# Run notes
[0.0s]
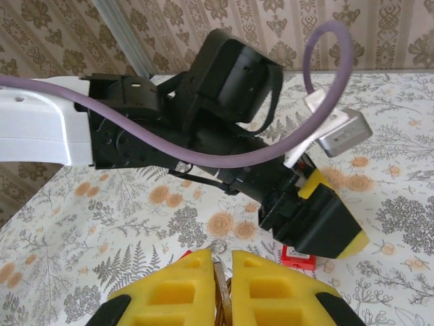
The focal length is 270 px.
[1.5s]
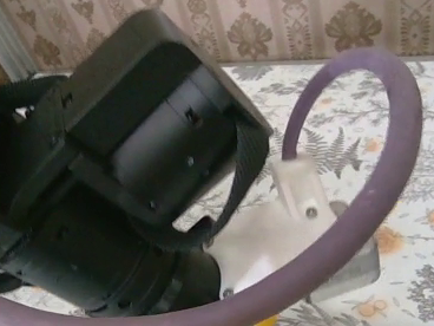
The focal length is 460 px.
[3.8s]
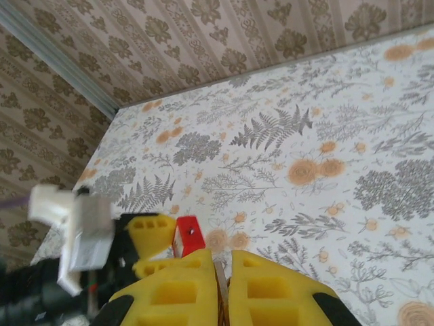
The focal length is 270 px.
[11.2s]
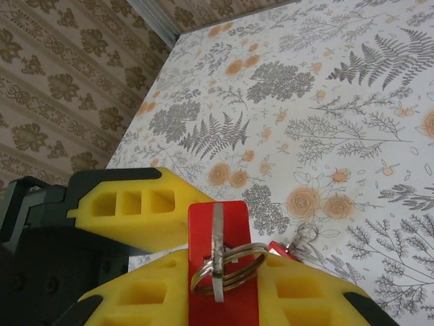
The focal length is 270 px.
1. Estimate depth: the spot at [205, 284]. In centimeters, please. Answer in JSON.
{"answer_cm": 7.5}
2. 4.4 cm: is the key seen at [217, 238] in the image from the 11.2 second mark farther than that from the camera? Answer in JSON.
{"answer": true}
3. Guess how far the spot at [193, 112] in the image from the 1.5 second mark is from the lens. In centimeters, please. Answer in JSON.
{"answer_cm": 16.1}
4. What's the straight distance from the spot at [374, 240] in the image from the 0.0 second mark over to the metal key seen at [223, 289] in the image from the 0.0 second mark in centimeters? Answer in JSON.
{"answer_cm": 30.3}
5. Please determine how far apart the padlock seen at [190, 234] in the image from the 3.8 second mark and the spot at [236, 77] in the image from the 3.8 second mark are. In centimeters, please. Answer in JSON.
{"answer_cm": 48.6}
